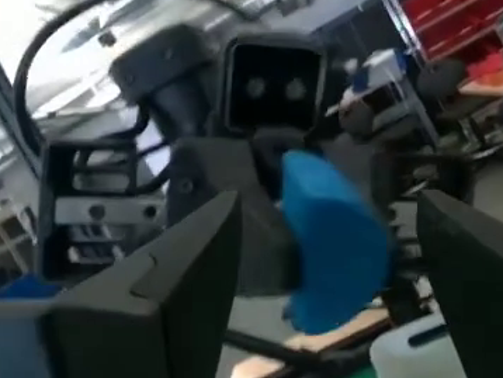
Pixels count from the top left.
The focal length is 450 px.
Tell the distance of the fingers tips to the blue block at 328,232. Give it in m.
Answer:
Around 0.006 meters.
